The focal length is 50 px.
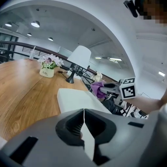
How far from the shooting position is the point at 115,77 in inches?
165.00

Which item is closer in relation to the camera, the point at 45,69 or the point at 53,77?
the point at 45,69

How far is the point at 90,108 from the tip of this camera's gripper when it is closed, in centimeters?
12.1

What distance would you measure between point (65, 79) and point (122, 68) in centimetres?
528.5

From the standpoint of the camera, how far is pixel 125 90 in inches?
6.26

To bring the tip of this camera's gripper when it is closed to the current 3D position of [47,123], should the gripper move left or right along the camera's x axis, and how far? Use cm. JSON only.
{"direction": "left", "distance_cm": 5.2}

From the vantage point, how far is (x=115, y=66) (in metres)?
4.33

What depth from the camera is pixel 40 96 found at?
0.19 metres

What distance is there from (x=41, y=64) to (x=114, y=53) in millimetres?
4563

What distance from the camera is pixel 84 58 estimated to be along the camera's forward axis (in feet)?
1.32

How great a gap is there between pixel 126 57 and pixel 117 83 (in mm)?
4021

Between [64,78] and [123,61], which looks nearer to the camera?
[64,78]

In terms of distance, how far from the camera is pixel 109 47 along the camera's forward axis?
287.6cm

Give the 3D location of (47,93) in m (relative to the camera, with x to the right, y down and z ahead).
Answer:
(-0.196, 0.055, 0.227)

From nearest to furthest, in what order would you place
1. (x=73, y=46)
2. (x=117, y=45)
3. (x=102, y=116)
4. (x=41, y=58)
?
(x=102, y=116), (x=41, y=58), (x=117, y=45), (x=73, y=46)

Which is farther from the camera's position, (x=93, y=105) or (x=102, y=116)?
(x=93, y=105)

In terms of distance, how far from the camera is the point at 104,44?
2.80m

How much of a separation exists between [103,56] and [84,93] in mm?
5522

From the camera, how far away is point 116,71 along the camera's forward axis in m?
4.19

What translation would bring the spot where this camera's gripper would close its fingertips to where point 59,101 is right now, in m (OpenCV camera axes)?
(-0.112, 0.023, 0.086)

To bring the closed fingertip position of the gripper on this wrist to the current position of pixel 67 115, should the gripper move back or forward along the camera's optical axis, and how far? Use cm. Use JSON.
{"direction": "back", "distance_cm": 4.2}

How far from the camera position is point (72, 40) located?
359.1 cm

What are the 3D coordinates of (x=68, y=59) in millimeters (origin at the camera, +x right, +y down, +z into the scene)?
(-127, -209, 388)

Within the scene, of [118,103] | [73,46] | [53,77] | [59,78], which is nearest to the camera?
[118,103]

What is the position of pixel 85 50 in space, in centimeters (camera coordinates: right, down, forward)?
(1.5, -28.3, 37.9)

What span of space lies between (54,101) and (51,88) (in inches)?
4.25

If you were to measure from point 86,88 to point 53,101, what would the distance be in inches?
16.40
